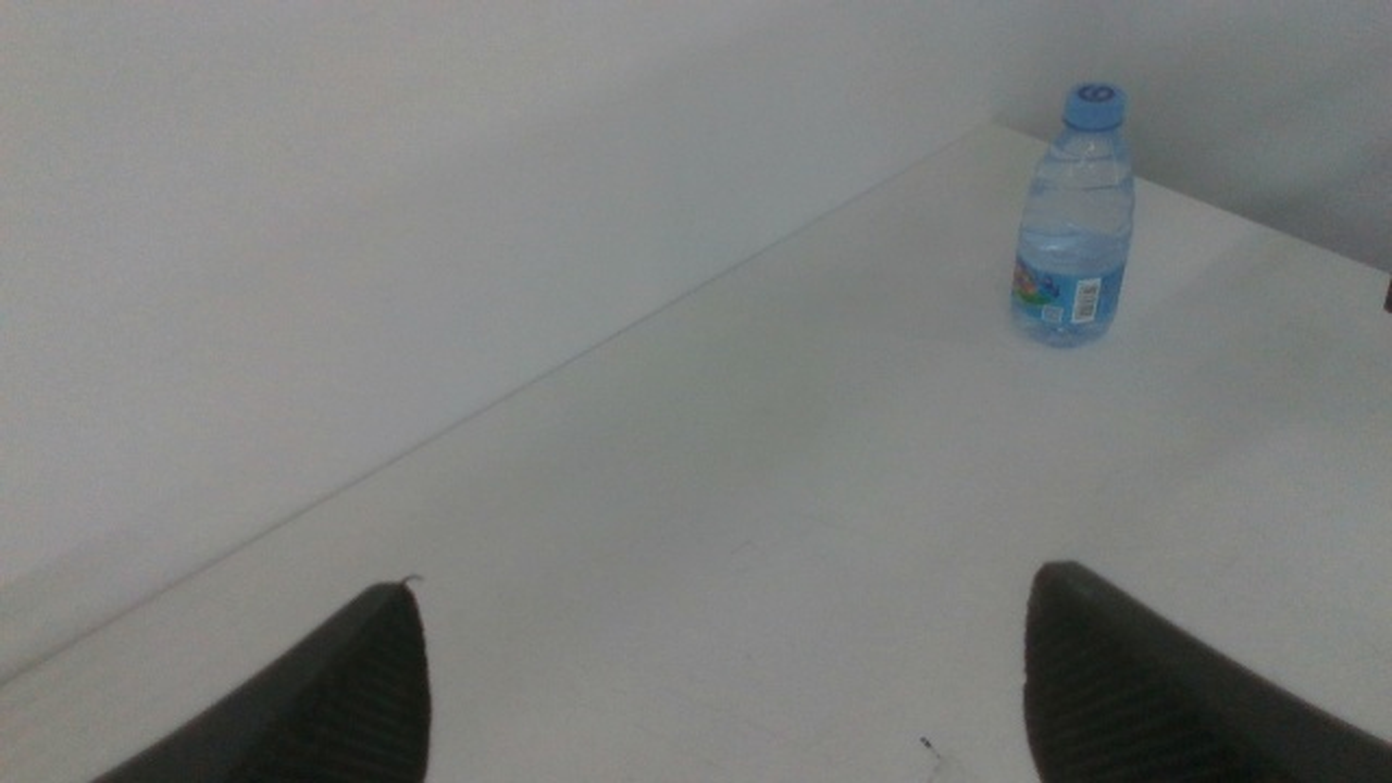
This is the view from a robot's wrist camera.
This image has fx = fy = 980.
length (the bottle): 160 millimeters
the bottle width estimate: 60 millimeters
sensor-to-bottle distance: 563 millimeters
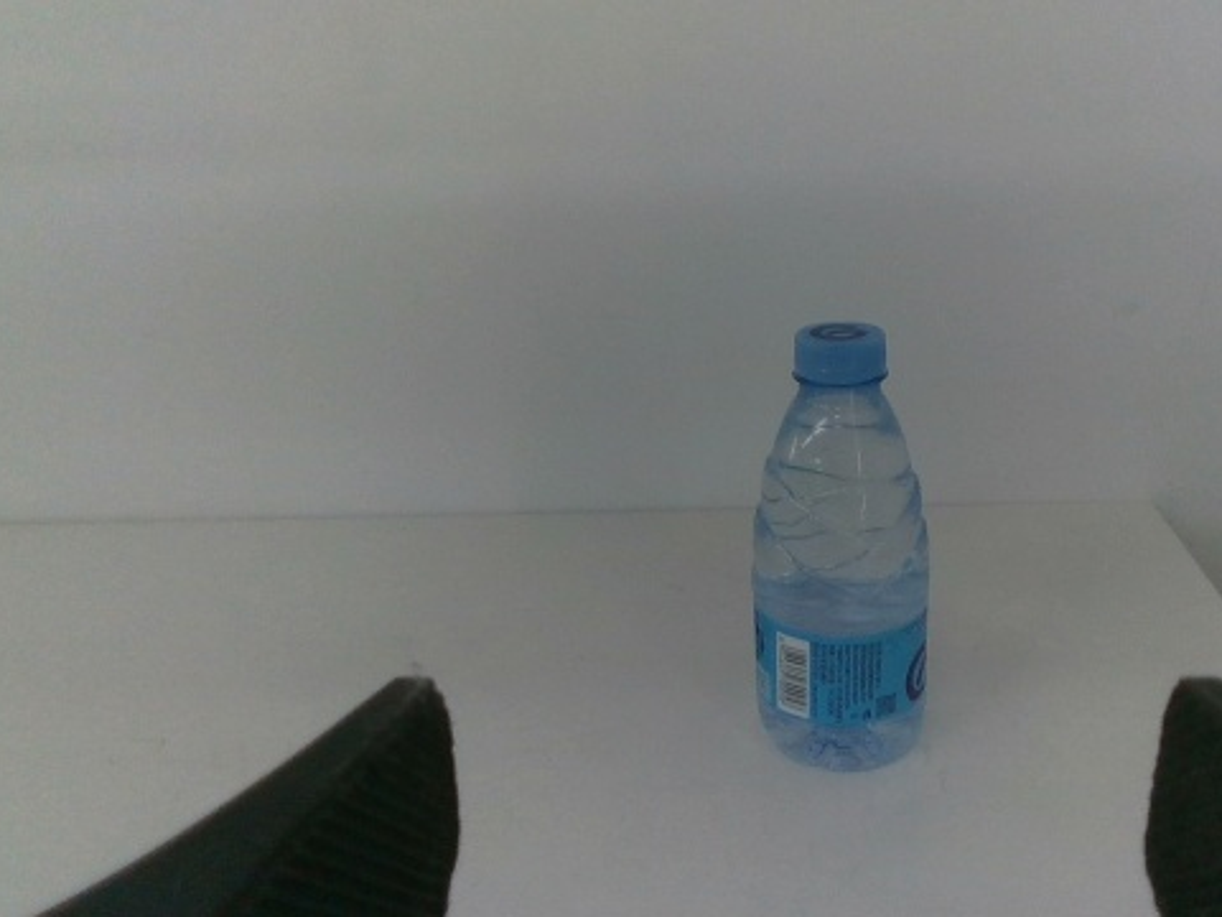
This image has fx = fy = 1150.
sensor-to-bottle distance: 393 millimeters
